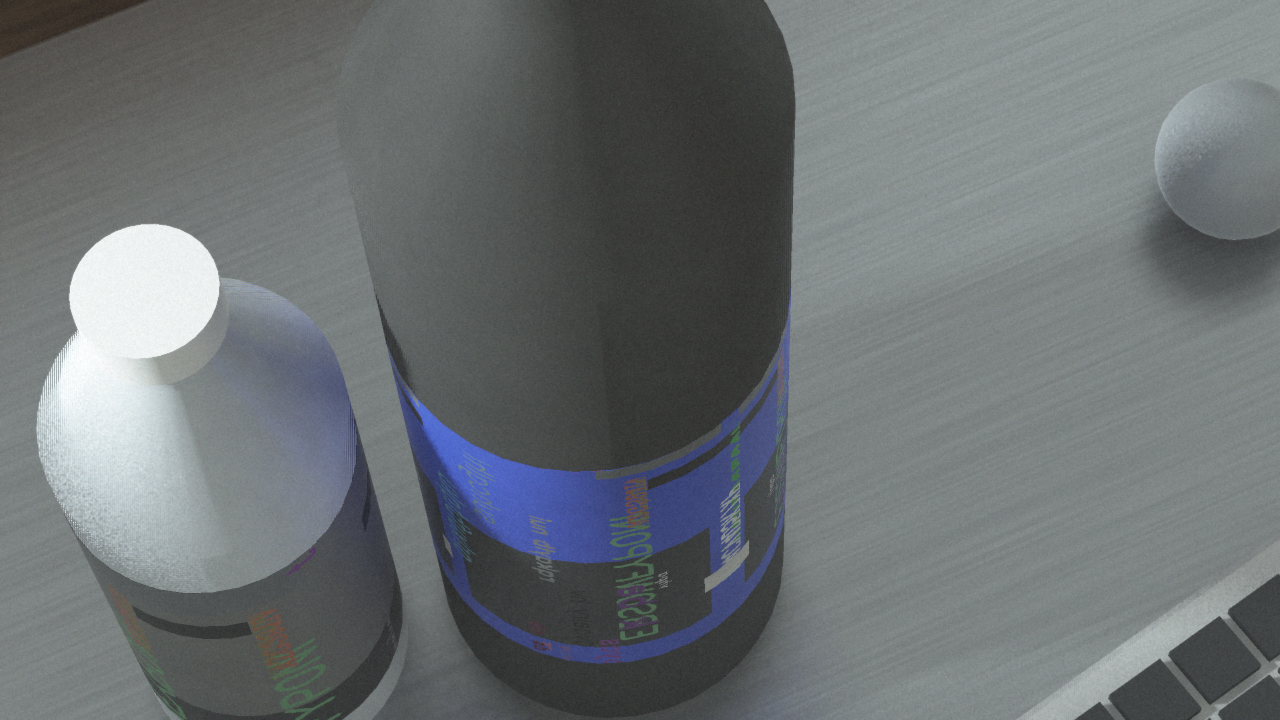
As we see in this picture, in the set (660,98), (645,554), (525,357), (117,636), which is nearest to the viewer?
(660,98)

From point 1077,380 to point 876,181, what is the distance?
7.9 cm

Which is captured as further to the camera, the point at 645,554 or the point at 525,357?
the point at 645,554

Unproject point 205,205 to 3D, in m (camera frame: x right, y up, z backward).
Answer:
(-0.118, 0.042, -0.865)

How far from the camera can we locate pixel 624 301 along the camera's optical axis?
0.59 m

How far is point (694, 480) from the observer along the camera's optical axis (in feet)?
2.23

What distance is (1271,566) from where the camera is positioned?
2.609ft

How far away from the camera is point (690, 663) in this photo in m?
0.78

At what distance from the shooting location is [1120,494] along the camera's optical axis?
0.82 meters

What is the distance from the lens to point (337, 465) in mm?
684

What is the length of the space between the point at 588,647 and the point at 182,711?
0.341 ft

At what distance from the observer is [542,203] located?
0.58 meters

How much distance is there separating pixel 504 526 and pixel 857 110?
223mm

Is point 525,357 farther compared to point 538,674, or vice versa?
point 538,674

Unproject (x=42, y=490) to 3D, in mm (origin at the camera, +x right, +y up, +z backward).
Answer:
(-156, -34, -830)

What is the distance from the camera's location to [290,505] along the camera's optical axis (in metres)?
0.67

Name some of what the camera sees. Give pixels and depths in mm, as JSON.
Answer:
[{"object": "ball", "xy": [1223, 158], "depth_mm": 817}]

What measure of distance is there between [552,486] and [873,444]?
18.0 cm
